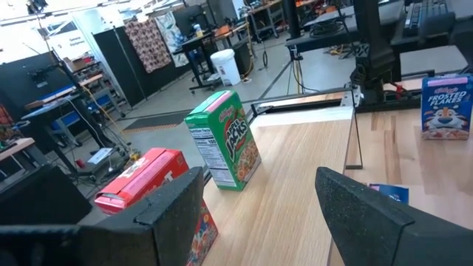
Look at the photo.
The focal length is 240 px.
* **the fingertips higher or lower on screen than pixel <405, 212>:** higher
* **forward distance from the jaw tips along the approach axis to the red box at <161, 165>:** 93 millimeters
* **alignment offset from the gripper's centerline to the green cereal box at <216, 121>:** left by 38 millimeters, down by 29 millimeters
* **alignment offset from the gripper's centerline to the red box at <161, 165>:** left by 79 millimeters, down by 42 millimeters
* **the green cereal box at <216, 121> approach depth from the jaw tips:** 184 millimeters
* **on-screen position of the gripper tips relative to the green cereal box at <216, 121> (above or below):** below
